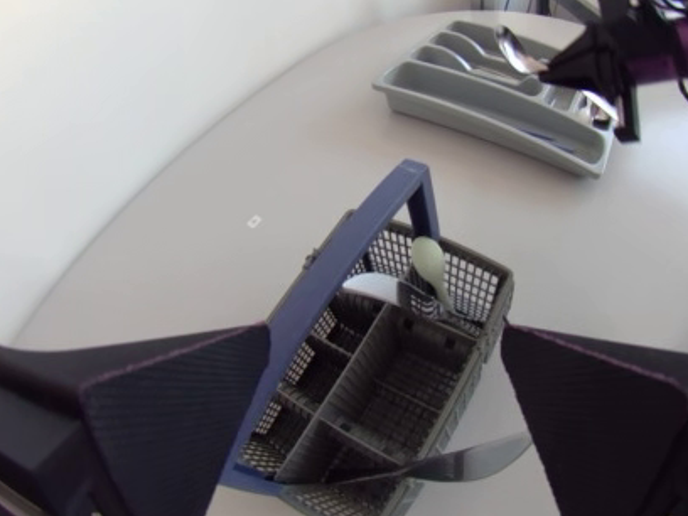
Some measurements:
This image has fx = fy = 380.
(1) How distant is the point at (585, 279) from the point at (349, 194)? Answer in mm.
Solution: 310 mm.
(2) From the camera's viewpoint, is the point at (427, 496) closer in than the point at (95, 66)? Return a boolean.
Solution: True
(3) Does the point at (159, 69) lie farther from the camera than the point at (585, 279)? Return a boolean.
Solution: True
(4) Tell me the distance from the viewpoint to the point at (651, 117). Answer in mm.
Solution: 458 mm.
